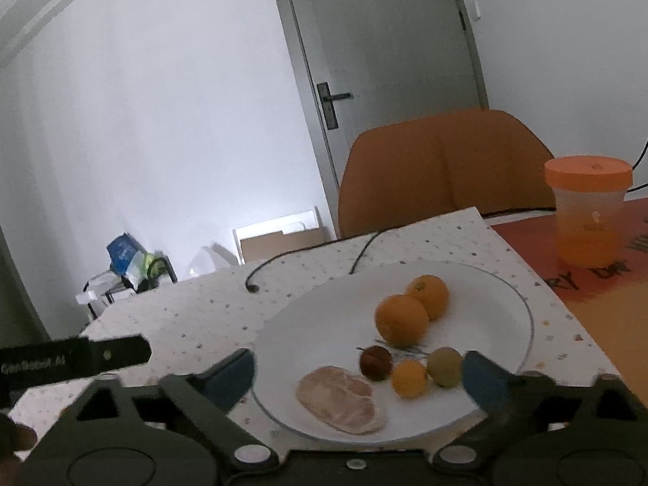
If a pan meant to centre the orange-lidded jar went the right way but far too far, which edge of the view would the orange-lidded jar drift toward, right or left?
left
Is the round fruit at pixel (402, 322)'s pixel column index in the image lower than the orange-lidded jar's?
yes
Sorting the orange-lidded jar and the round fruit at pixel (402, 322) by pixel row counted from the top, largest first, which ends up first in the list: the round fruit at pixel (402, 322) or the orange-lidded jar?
the round fruit
